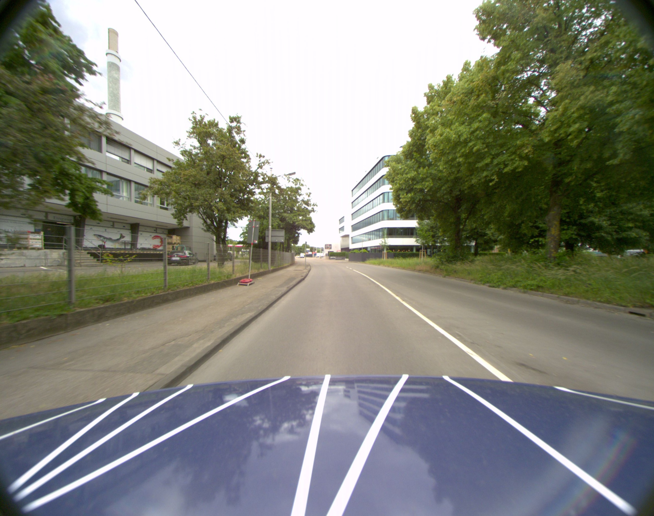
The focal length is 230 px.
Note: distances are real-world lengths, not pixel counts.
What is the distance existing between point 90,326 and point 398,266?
24.9 meters

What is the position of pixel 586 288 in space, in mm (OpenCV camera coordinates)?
(8633, 921, 7668)

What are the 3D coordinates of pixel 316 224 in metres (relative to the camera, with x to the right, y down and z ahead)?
(-1.90, -5.75, 36.30)

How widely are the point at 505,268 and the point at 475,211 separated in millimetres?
5550

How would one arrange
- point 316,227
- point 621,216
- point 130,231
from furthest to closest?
point 316,227
point 130,231
point 621,216

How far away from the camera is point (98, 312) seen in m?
4.91

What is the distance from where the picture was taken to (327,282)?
1499 cm

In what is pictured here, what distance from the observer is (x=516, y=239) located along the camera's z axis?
782 inches

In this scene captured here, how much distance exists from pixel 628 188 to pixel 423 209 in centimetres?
1125

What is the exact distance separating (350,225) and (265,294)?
69974 millimetres

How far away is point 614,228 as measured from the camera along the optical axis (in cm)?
1550

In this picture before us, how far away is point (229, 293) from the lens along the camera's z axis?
9859mm

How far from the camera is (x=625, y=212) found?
15.1 metres

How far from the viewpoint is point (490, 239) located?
27.8 m

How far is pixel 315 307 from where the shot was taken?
808 cm

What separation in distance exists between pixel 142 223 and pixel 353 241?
5453cm

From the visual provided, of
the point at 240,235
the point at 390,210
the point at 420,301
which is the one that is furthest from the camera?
the point at 240,235

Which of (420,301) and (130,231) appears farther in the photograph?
(130,231)

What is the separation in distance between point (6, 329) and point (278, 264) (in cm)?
1882

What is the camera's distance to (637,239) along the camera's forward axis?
48.1 feet

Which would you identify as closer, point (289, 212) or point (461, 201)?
point (461, 201)

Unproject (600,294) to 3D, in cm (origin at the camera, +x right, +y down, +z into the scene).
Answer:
(849, 105, 716)
